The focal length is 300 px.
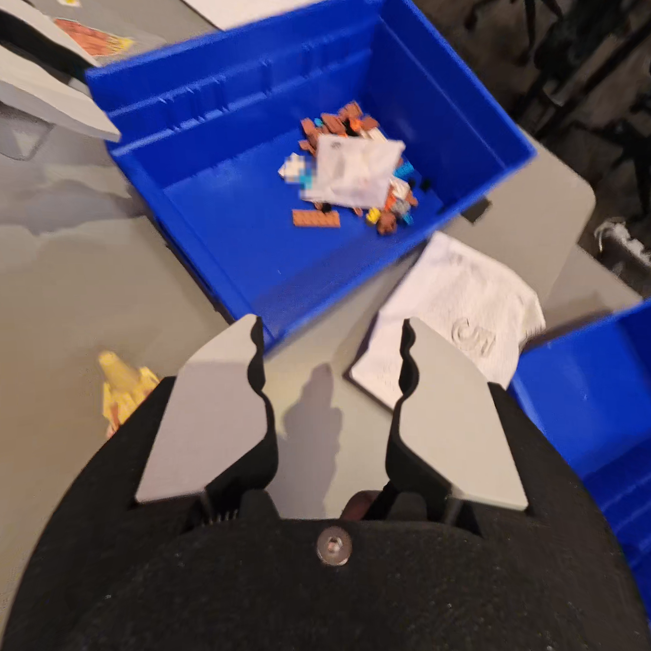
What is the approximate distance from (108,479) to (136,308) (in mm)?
245

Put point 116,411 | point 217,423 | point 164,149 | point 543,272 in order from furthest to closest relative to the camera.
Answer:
point 543,272
point 164,149
point 116,411
point 217,423

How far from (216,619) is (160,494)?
0.090 feet

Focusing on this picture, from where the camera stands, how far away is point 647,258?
1469mm

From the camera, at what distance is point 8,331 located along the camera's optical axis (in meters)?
0.25

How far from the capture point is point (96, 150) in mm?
301

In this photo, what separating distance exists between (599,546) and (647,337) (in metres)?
0.58

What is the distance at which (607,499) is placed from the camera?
0.34 meters

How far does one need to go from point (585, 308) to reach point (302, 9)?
533 millimetres

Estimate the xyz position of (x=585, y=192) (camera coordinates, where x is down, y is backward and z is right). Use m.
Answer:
(-0.185, -0.419, 0.366)

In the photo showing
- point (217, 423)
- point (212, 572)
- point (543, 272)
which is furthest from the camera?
point (543, 272)

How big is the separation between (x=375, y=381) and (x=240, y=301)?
0.440 ft

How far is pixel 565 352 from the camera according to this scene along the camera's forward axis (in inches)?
17.10

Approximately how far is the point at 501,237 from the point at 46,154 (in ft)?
1.59

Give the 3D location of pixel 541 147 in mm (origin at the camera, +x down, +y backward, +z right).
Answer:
(-249, -423, 305)

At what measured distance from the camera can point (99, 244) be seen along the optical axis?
27.9 centimetres

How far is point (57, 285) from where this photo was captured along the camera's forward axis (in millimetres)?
263

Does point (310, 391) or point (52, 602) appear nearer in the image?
point (52, 602)

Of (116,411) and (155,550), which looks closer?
(155,550)

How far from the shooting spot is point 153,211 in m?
0.24

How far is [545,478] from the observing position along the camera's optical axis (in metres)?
0.06

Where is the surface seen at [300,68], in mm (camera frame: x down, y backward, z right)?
(-240, -292, -23)

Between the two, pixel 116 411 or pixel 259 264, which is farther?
pixel 259 264
